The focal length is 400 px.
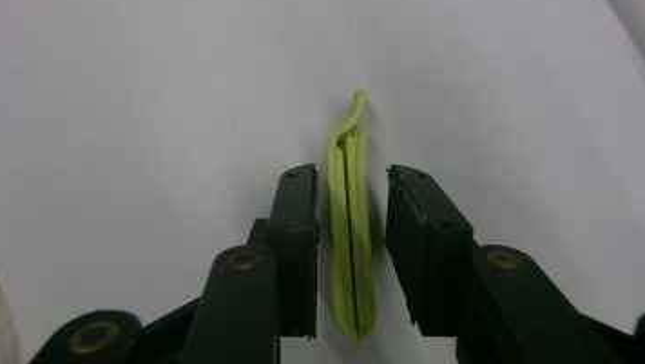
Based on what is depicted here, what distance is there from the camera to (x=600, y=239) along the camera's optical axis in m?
0.12

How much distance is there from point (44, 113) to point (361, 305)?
110mm

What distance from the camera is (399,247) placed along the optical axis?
0.275 ft

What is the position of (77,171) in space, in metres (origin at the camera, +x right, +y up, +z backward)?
(-0.073, 0.003, -0.116)

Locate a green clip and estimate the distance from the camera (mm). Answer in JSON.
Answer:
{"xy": [350, 230], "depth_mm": 89}

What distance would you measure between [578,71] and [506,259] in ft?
0.29

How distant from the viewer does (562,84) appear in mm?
122

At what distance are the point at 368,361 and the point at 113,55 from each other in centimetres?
11.9

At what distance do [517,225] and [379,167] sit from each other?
4.4 cm

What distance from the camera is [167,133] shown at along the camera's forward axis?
118 millimetres

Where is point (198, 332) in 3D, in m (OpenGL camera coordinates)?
(-0.017, -0.020, -0.053)

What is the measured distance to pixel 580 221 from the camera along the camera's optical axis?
11.6 cm

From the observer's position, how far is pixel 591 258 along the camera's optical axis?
11.5cm

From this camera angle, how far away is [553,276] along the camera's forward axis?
0.374 ft

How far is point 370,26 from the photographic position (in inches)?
4.86
